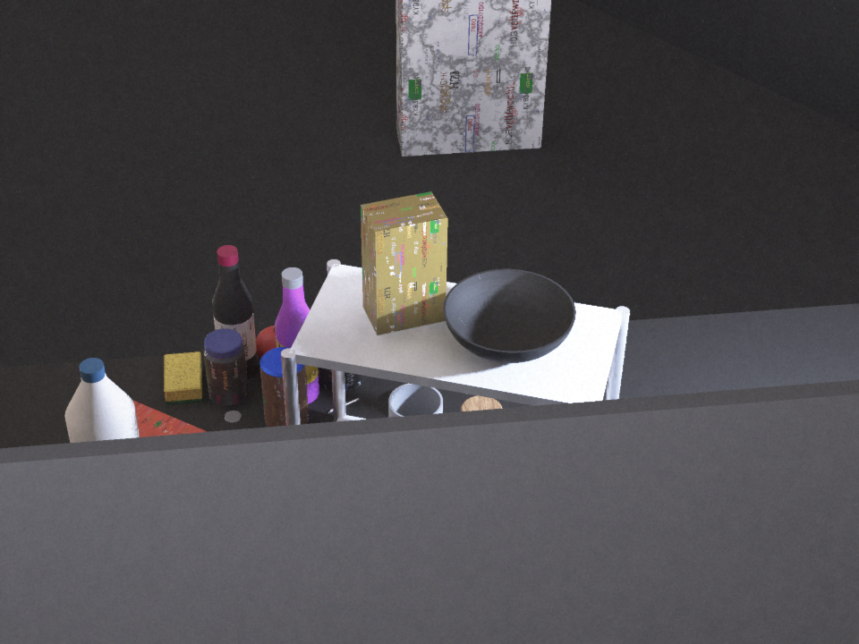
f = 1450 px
Of the box at (403,262) and the jar at (225,367), the one sitting further away is the jar.
Taking depth into account, the bowl at (509,315) and the box at (403,262) are 0.18 metres apart.
Between the sponge at (183,378) and the bowl at (509,315), the greater distance from the camera belongs to the sponge.
The spot at pixel (222,151) appears at a camera distance of 4.06 metres.
